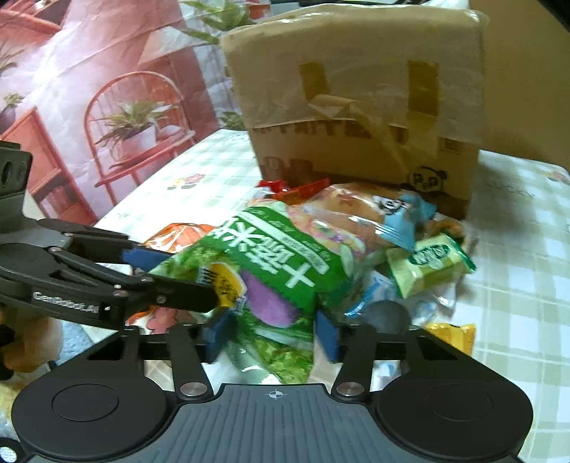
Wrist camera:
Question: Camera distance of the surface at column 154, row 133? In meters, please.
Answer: Around 0.933 meters.

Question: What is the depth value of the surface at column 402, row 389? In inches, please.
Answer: 2.1 inches or so.

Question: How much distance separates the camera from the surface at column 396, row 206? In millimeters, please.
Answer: 227 millimeters.

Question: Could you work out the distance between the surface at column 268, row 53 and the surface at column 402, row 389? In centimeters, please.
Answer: It comes to 32.0 centimeters.

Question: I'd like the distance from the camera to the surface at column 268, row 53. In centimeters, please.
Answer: The depth is 24.2 centimeters.

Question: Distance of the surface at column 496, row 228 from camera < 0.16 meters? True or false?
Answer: False.

